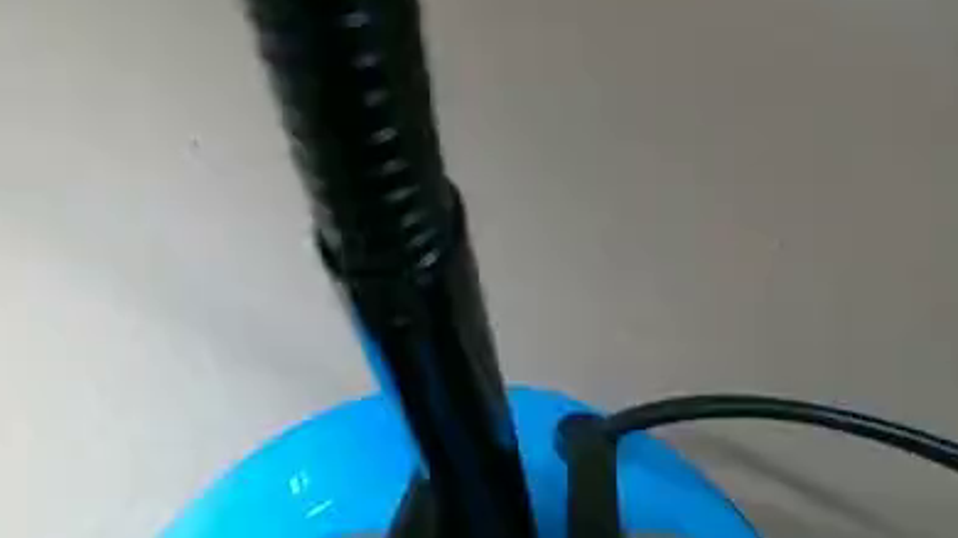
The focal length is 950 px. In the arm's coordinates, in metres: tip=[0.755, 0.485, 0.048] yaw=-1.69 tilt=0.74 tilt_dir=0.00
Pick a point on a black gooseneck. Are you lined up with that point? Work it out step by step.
Black gooseneck: pixel (320, 1)
Going straight down, the gripper lands at: (528, 482)
Offset right in the image ~ 0.006 m (measured in the arm's xy plane; from this camera angle, the point appears left of the landing spot)
Offset up in the image ~ -0.003 m
Image right, in the arm's axes = (cos(yaw), sin(yaw)) = (cos(-1.69), sin(-1.69)) = (-0.119, -0.993)
Image up, in the arm's axes = (-sin(yaw), cos(yaw)) = (0.993, -0.119)
Move = offset right * image right + offset up * image up = 0.006 * (-0.119, -0.993) + (-0.003) * (0.993, -0.119) = (-0.004, -0.006) m
Goal = tip + move = (0.755, 0.485) + (-0.004, -0.006) = (0.751, 0.479) m
Distance to move = sqrt((-0.004)**2 + (-0.006)**2) = 0.007 m
Lined up (within 0.02 m)? 0.007 < 0.02, so yes
